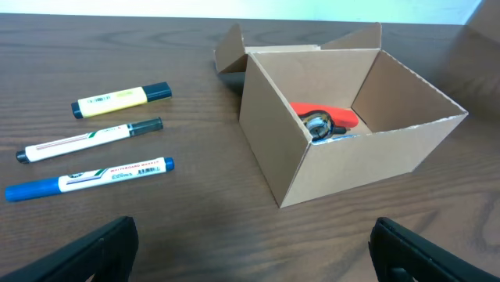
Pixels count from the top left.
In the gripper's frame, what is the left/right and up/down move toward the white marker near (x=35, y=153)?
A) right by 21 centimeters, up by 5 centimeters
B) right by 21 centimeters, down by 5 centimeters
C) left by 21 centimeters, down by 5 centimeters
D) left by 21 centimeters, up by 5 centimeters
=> C
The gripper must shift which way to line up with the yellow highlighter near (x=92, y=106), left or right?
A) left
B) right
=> A
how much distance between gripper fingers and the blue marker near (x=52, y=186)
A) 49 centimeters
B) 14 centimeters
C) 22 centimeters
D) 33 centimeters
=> C
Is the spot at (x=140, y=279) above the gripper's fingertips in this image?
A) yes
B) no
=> B
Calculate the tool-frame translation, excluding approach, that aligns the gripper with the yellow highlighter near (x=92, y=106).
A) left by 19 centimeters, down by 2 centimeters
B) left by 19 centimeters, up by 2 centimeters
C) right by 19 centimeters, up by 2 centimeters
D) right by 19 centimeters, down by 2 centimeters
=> A
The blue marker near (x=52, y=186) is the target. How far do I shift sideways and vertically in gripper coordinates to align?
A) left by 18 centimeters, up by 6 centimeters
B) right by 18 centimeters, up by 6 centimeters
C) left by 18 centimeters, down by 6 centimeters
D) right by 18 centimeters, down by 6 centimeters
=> C
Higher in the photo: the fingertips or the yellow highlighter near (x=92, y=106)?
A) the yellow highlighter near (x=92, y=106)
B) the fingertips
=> A
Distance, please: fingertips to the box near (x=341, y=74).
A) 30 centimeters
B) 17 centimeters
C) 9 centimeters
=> A
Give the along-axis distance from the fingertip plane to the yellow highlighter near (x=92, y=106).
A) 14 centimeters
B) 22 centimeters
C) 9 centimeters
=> B
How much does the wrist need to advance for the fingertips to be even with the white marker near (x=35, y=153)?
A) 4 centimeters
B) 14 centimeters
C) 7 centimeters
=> B
